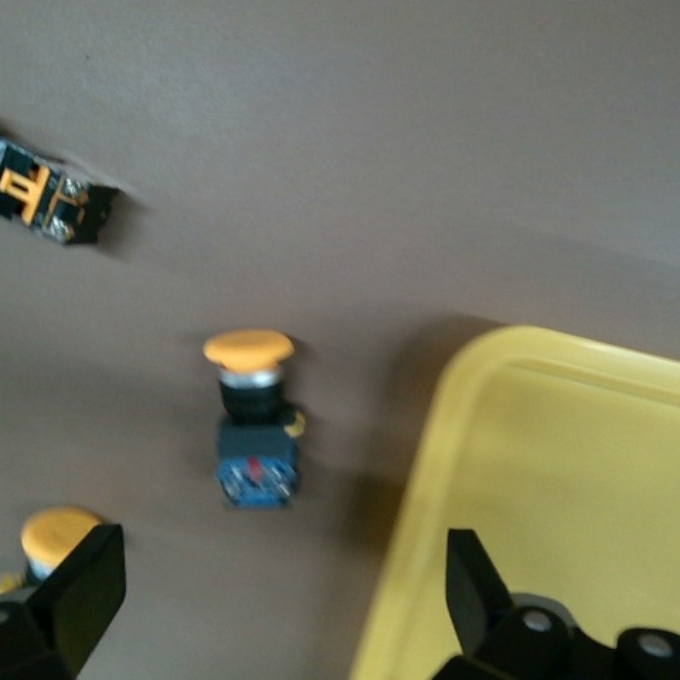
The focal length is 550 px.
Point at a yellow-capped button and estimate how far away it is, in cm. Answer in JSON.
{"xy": [254, 350], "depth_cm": 24.0}
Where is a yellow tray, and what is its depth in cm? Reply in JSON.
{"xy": [609, 471], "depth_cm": 27.0}
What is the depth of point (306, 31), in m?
0.236
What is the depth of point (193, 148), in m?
0.247
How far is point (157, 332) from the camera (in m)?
0.264
